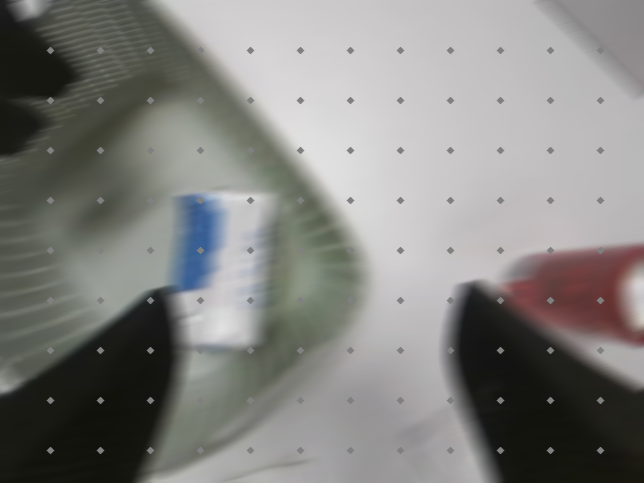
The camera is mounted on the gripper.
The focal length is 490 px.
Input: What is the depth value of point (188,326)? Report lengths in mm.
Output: 263 millimeters
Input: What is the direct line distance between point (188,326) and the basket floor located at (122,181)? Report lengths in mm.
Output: 153 millimeters
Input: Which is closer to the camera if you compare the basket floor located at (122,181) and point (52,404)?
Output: Point (52,404)
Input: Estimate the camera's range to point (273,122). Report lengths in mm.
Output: 376 millimeters
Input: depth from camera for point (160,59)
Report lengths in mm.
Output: 346 millimeters
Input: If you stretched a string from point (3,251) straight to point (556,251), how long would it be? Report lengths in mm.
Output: 361 millimeters
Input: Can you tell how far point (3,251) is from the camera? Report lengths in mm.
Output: 318 millimeters
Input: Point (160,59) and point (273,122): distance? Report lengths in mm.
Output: 89 millimeters
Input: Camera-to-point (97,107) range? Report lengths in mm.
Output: 355 millimeters
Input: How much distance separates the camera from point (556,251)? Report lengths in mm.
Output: 334 millimeters
